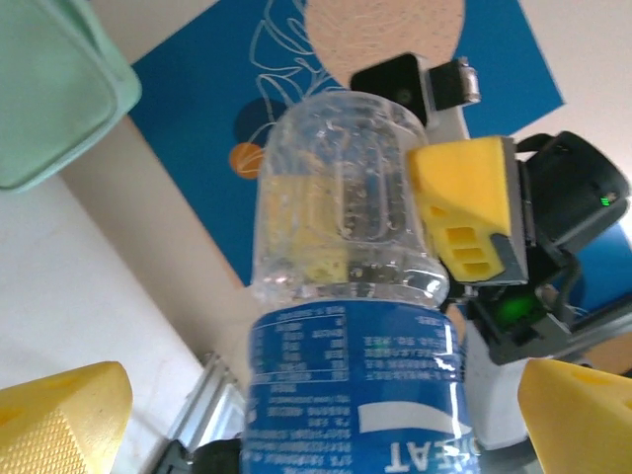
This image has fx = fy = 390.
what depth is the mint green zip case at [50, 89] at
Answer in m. Somewhere near 0.427 m.
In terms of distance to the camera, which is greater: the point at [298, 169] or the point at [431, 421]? Farther: the point at [298, 169]
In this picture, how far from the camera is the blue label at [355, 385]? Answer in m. 0.085 m, roughly.
